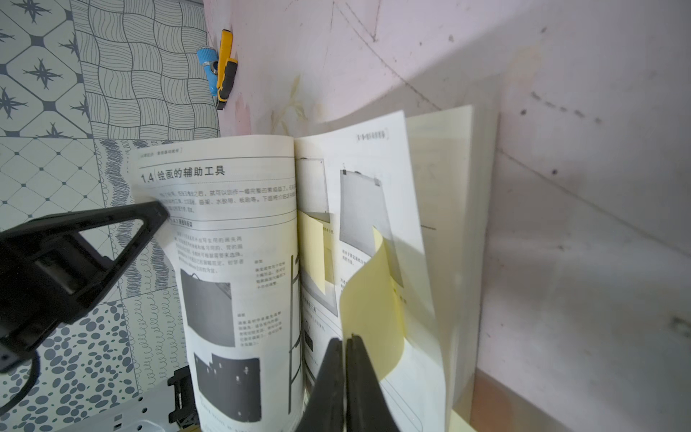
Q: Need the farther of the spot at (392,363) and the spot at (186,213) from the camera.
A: spot at (186,213)
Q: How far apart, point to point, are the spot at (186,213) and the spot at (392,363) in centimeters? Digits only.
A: 16.9
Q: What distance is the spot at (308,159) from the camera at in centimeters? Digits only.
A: 21.0
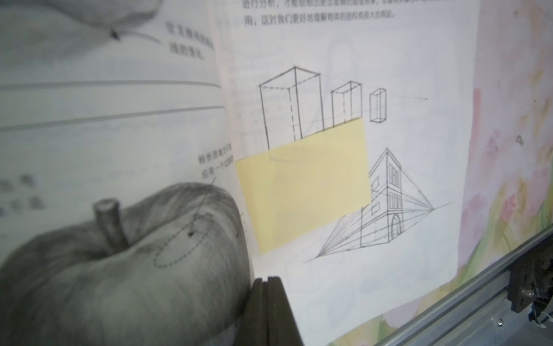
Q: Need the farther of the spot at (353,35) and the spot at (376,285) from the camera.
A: spot at (376,285)
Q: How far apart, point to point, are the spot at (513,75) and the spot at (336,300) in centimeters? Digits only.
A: 22.5
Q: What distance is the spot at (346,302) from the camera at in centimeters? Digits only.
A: 15.6
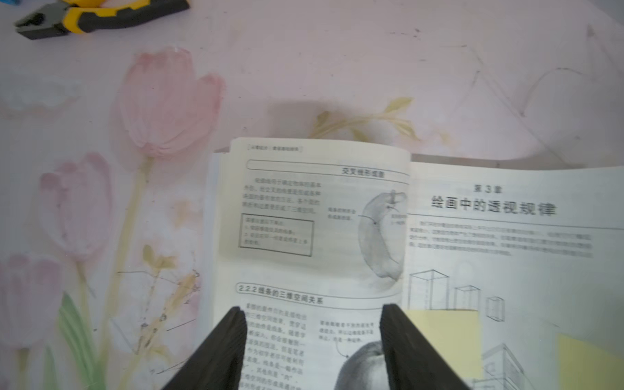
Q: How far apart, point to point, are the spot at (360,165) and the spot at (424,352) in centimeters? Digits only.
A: 11.6
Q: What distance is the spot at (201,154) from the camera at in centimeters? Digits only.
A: 23.2
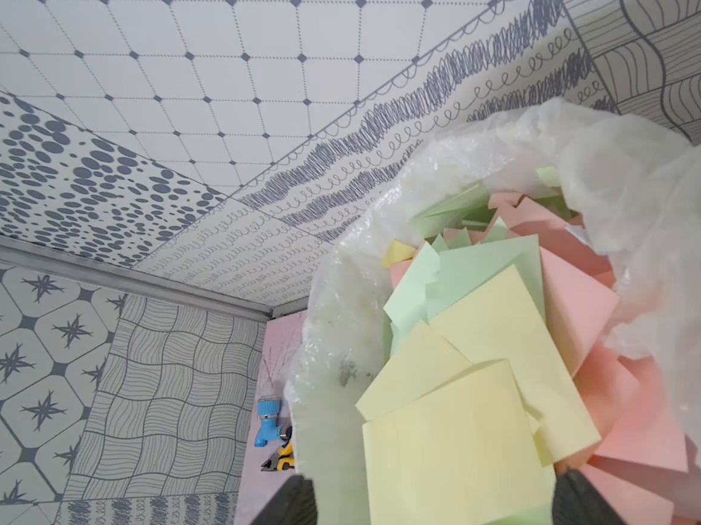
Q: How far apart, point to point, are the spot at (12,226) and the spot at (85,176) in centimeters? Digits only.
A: 24.0
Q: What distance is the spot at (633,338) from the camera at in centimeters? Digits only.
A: 11.5
